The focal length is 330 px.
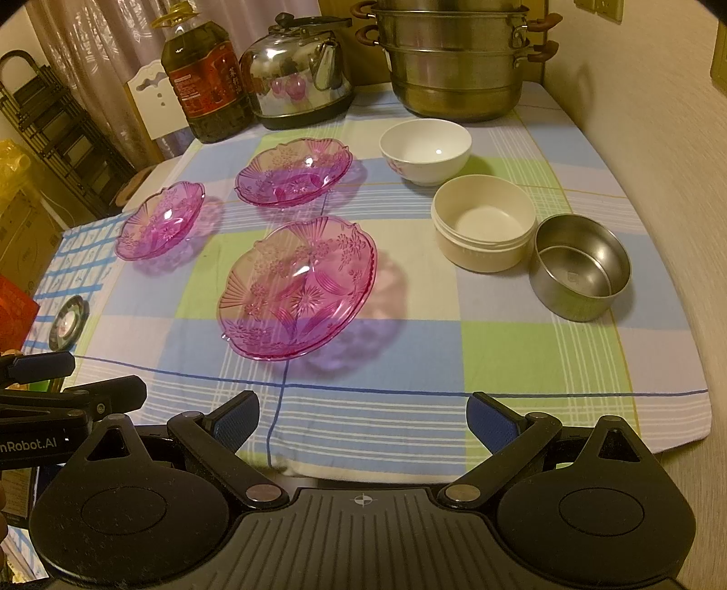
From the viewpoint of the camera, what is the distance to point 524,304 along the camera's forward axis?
1.054ft

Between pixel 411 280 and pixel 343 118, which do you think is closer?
pixel 411 280

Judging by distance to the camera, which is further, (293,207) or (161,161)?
(161,161)

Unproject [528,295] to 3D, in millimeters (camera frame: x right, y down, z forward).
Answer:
(175, -18, 326)

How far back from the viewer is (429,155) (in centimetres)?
43.6

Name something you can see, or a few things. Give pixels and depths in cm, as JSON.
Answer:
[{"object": "cream plastic bowl", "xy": [484, 223], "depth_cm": 38.8}, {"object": "white china bowl", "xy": [426, 150], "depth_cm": 43.8}, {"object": "steel bowl", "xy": [582, 266], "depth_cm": 33.1}]

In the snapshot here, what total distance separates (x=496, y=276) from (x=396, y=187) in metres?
0.20

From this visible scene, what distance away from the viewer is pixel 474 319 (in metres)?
0.32

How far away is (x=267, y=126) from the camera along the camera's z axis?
2.059 feet

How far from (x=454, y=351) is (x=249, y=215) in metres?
0.36

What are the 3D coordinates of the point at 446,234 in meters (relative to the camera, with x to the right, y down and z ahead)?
(0.086, -0.080, 0.332)

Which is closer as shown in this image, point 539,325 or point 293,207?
point 539,325

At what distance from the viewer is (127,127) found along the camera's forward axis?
5.107 ft

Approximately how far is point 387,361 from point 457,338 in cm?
7.1

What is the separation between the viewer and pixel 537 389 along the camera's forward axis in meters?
0.27

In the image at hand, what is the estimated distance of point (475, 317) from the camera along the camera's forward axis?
1.066 feet

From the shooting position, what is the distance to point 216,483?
61 mm

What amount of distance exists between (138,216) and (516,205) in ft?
1.99
